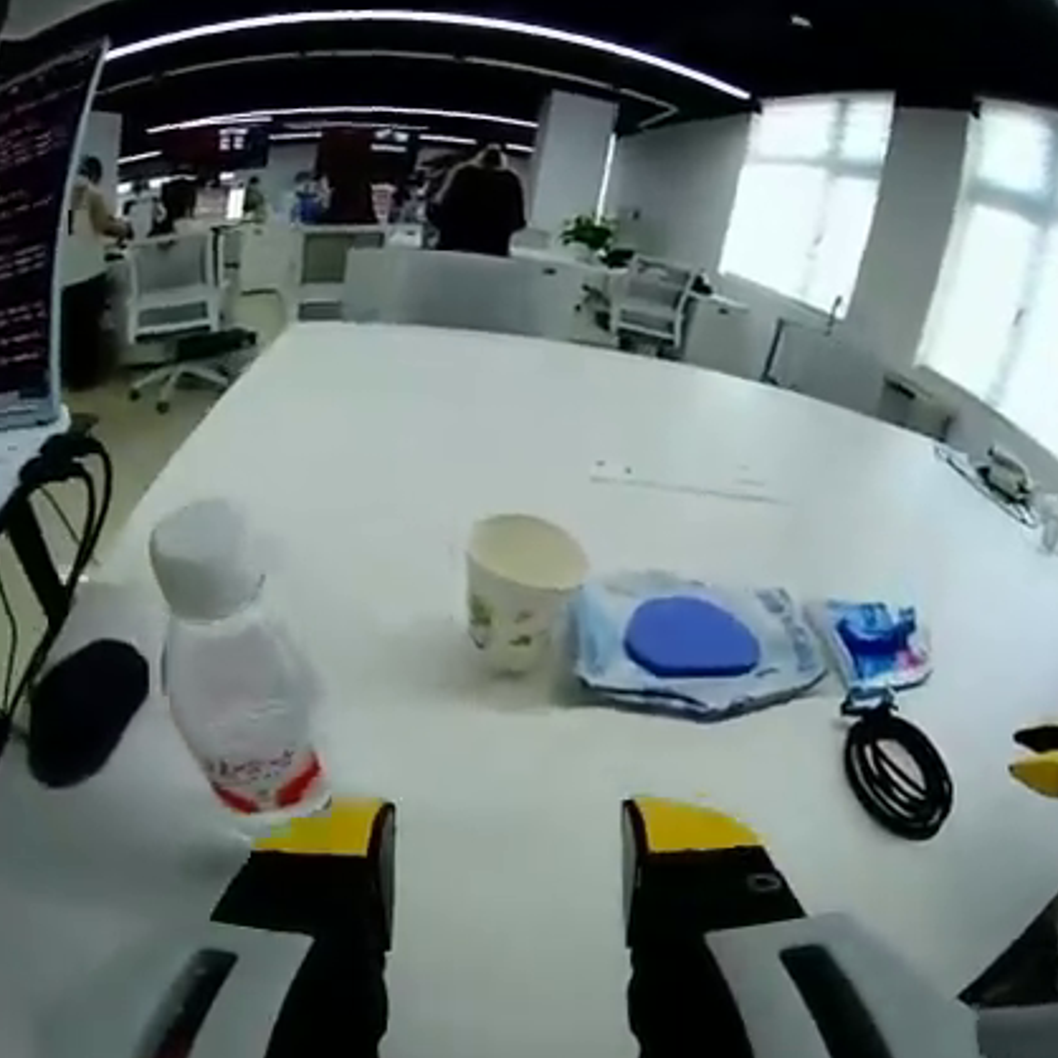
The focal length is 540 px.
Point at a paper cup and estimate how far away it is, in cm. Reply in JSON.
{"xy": [525, 588], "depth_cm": 28.2}
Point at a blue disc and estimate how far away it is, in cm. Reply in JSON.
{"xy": [689, 641], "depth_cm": 36.7}
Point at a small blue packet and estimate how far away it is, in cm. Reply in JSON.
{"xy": [874, 641], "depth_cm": 38.7}
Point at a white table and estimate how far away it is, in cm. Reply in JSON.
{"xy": [418, 426], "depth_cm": 60.6}
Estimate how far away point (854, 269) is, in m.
2.473
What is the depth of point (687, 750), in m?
0.306
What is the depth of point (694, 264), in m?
4.215
